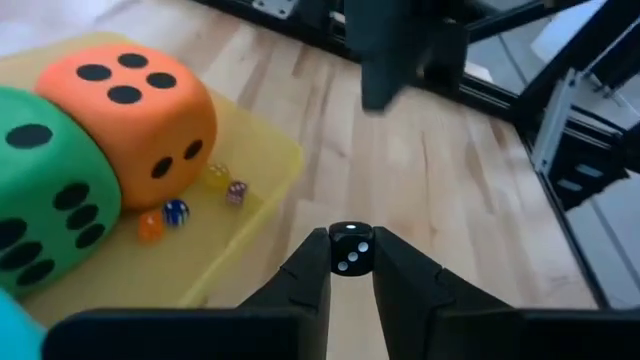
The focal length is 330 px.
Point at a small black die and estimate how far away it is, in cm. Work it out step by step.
Pixel: (350, 233)
Endpoints: (352, 222), (352, 276)
Apparent size = 276 - 222 = 54 px
Real size: about 1.7 cm
Depth = focal length * real size / apparent size = 330 * 1.7 / 54 = 10.4 cm
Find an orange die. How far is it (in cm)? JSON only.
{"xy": [130, 93], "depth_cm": 18.6}
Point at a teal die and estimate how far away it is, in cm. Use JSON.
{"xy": [58, 183], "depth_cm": 15.0}
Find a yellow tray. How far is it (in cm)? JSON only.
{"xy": [134, 275], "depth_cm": 20.0}
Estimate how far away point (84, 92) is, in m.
0.176
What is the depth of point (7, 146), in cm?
14.3
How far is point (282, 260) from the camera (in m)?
0.242
